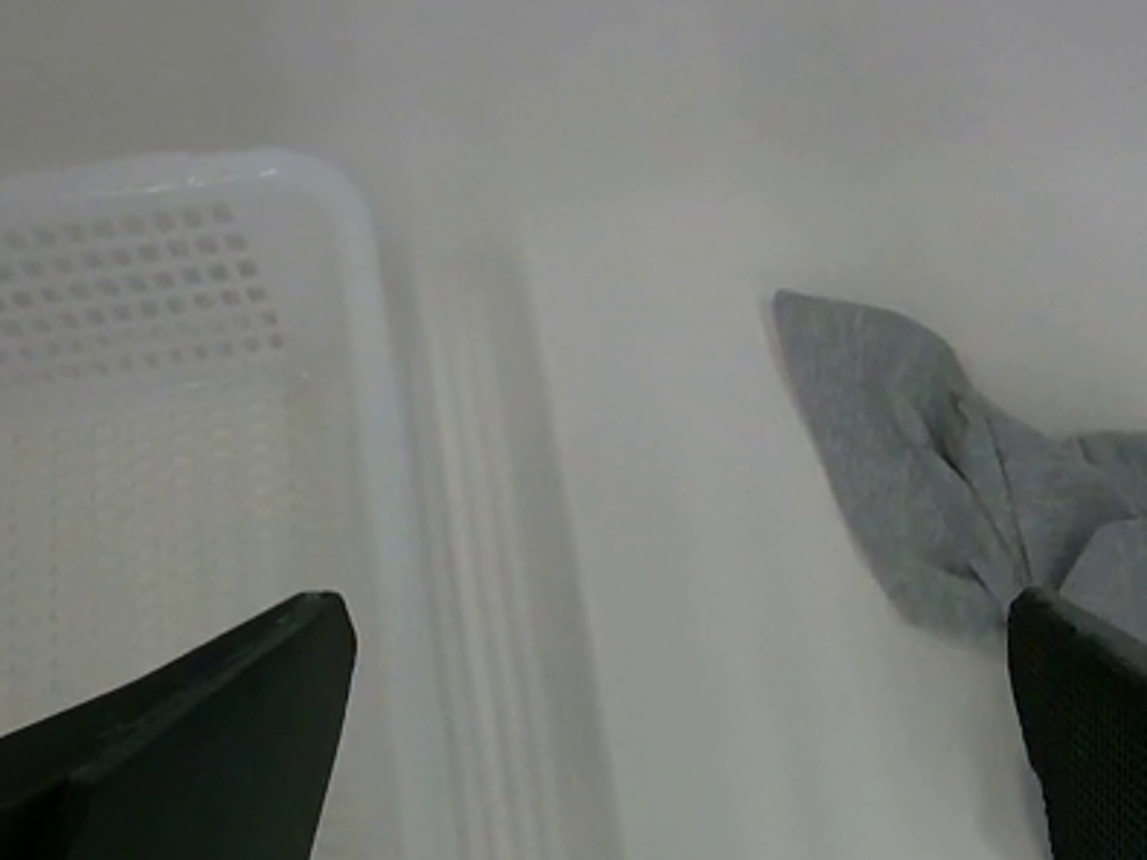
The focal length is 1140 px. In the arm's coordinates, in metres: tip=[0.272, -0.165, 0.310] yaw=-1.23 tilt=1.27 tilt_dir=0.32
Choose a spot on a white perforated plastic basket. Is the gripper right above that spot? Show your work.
White perforated plastic basket: at (50, 425)
Spot straight below the gripper: (634, 835)
Gap right in the image ≈ -0.242 m
Gap up in the image ≈ 0.157 m
Image right, in the arm's axes = (cos(yaw), sin(yaw)) = (cos(-1.23), sin(-1.23)) = (0.334, -0.942)
Image up, in the arm's axes = (-sin(yaw), cos(yaw)) = (0.942, 0.334)
Move = gap right * image right + gap up * image up = -0.242 * (0.334, -0.942) + 0.157 * (0.942, 0.334) = (0.067, 0.280) m
Goal = tip + move = (0.272, -0.165) + (0.067, 0.280) = (0.339, 0.115) m
Length of the move = sqrt(0.067^2 + 0.280^2) = 0.288 m
Lined up (within 0.02 m)? 0.288 >= 0.02, so no
